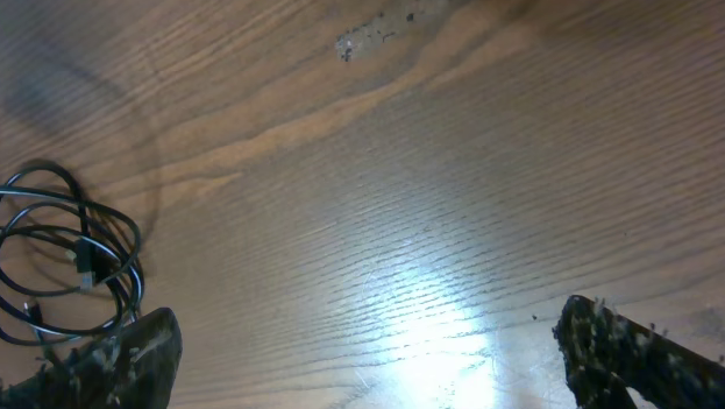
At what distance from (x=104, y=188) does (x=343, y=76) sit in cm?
21.4

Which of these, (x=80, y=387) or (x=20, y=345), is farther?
(x=20, y=345)

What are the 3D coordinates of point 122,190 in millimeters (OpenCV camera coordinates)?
(-189, -11, 293)

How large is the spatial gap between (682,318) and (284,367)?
0.877ft

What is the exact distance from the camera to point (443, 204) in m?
0.239

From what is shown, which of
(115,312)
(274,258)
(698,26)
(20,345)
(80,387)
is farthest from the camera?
(20,345)

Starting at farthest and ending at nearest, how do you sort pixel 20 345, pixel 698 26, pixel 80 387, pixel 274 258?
pixel 20 345 > pixel 274 258 > pixel 698 26 > pixel 80 387

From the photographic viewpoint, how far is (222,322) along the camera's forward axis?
11.79 inches

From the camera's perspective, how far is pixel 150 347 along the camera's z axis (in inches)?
3.23

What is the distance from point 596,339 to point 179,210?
0.918 feet

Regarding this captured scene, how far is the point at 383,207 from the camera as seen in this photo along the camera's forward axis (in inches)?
9.79

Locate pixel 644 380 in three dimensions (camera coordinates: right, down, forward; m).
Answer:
(0.050, 0.031, 0.067)

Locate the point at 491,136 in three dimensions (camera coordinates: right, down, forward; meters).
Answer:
(0.076, -0.040, 0.224)

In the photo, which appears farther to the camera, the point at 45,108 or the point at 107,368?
the point at 45,108

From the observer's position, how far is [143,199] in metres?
0.291

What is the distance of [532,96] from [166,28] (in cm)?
24.1

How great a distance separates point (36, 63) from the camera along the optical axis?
0.934 ft

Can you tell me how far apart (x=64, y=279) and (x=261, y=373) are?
197mm

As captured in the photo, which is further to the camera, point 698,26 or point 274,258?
point 274,258

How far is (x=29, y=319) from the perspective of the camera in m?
0.333

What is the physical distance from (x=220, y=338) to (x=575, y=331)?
282mm

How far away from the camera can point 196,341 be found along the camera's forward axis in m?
0.310

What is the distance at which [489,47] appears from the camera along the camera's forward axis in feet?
0.702
